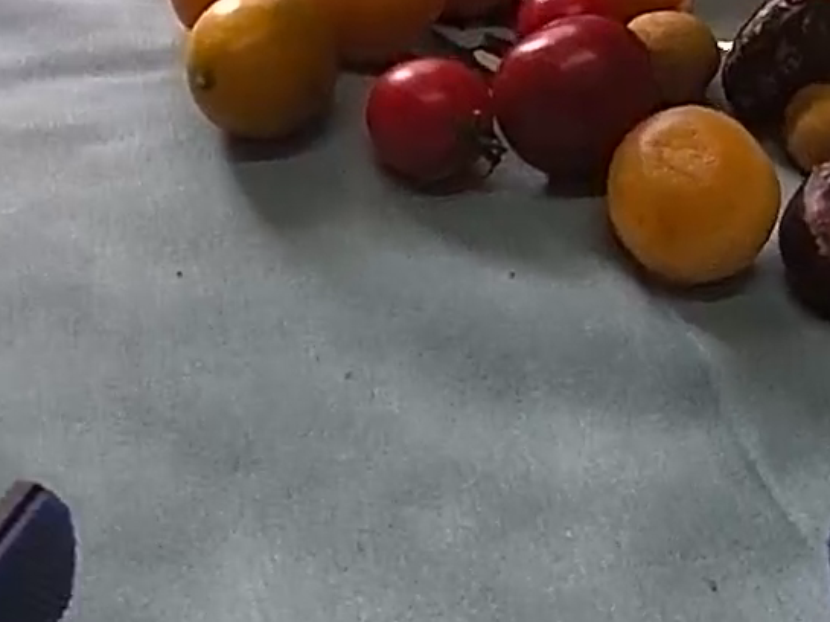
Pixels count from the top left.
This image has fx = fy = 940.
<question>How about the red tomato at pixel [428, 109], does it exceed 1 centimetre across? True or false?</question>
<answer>true</answer>
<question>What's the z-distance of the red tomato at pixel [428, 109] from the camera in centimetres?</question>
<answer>22</answer>
